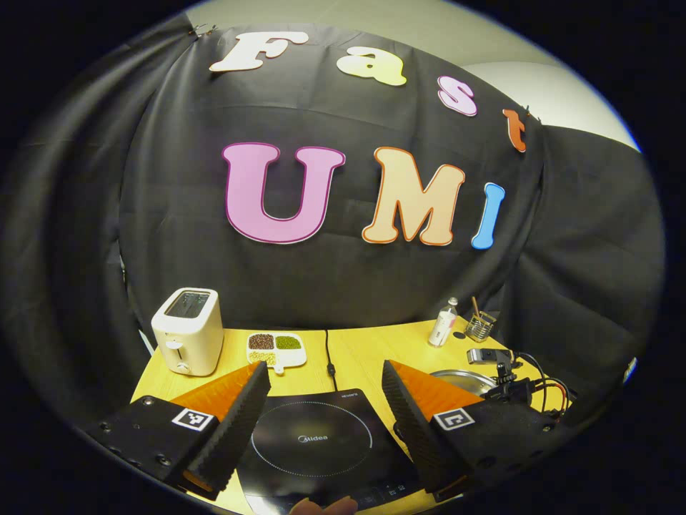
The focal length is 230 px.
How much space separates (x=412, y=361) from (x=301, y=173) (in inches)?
25.34

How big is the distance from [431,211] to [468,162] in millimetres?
260

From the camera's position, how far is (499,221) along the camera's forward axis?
755mm

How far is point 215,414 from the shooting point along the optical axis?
2.58 inches

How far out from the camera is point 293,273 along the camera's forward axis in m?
0.61

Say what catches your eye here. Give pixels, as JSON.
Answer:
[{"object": "cooktop", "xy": [308, 437]}]

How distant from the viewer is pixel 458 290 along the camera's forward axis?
80.2 cm

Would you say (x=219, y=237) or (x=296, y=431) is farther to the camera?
(x=219, y=237)

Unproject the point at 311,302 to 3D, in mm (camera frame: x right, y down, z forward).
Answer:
(-93, 150, 658)

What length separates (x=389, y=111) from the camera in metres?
0.52

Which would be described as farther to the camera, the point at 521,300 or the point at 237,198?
the point at 521,300

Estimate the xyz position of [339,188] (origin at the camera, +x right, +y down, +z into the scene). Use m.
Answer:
(-0.006, -0.200, 0.558)

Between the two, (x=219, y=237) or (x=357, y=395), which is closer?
(x=357, y=395)

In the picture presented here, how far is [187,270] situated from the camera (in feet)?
1.74

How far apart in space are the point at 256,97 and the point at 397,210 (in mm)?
536

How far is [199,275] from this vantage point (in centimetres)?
54.5

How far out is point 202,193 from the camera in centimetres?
47.9

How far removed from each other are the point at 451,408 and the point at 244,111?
69.9cm
